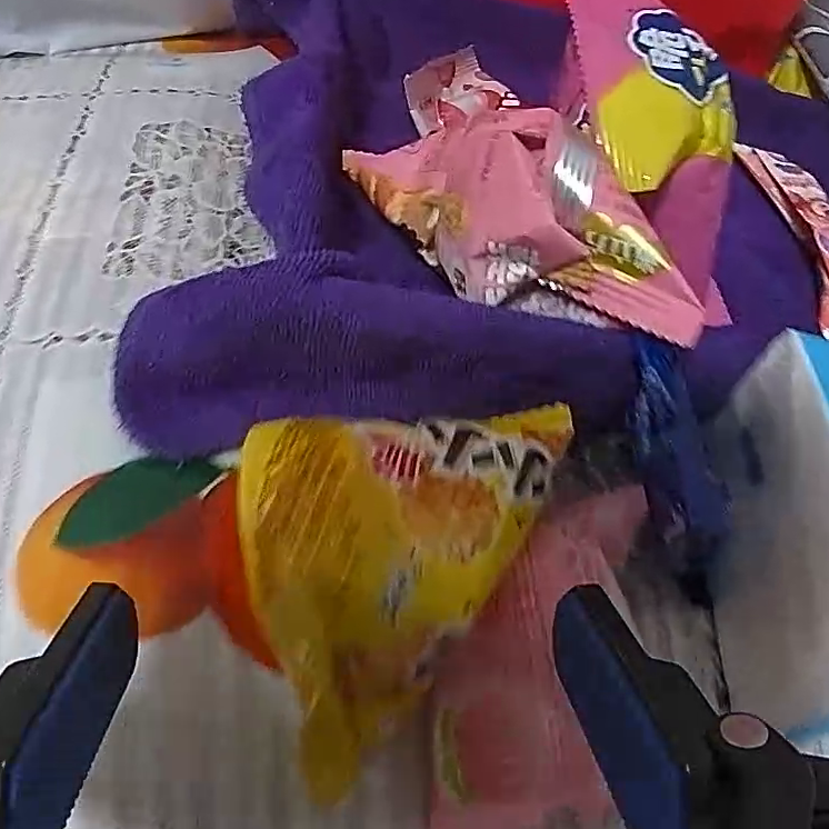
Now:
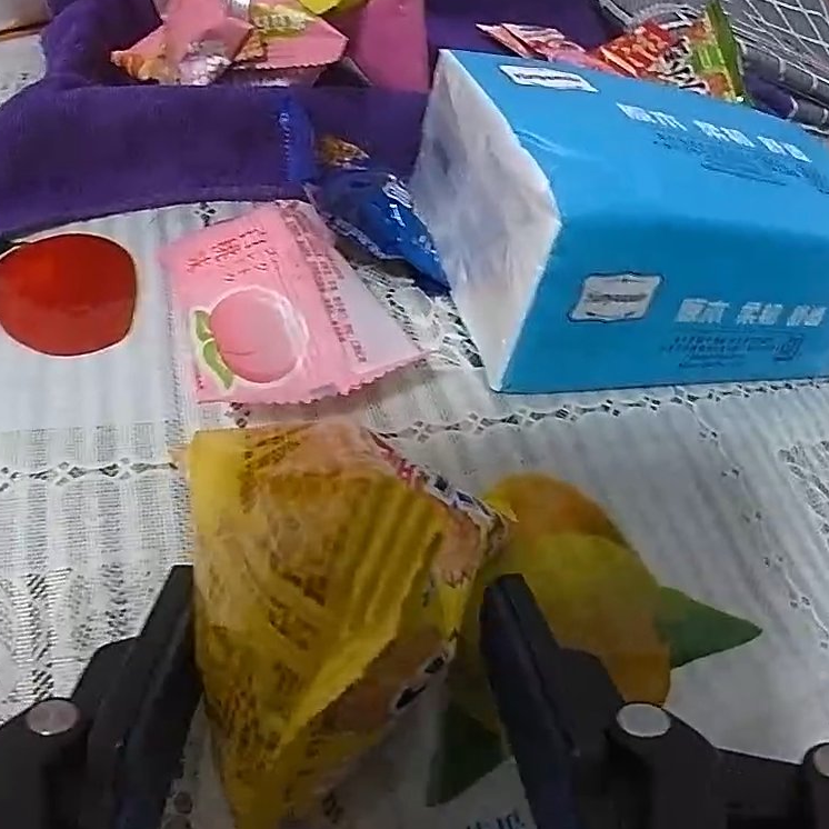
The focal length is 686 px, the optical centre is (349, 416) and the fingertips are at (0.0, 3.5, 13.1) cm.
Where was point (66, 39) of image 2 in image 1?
[289, 129]
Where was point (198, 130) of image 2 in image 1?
[483, 363]
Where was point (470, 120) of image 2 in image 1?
[811, 452]
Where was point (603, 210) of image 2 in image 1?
out of view
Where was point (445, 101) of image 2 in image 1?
[779, 397]
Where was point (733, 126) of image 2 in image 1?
out of view
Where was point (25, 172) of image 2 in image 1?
[242, 367]
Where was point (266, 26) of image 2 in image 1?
[601, 250]
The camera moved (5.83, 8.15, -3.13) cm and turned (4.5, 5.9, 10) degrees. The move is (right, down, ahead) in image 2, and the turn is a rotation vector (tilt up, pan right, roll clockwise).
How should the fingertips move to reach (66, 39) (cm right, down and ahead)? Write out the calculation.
Same point in image 1: (289, 129)
Lens distortion: too large to triangulate
Estimated depth ≈ 21.7 cm
Right of the camera ≈ -10.8 cm
Down from the camera ≈ -14.4 cm
From the fingertips = (right, down, depth) - fingertips = (-10.8, -14.4, 21.7) - (0.0, 3.5, 13.1) = (-10.8, -17.9, 8.6) cm
If I closed now, would that point be between the fingertips? no
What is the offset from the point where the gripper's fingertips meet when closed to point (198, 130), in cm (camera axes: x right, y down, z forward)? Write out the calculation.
Same point in image 1: (483, 363)
Lens distortion: too large to triangulate
Estimated depth ≈ 18.7 cm
Right of the camera ≈ -4.5 cm
Down from the camera ≈ -8.4 cm
From the fingertips = (right, down, depth) - fingertips = (-4.5, -8.4, 18.7) - (0.0, 3.5, 13.1) = (-4.5, -11.9, 5.6) cm
If I closed now, would that point be between the fingertips? no
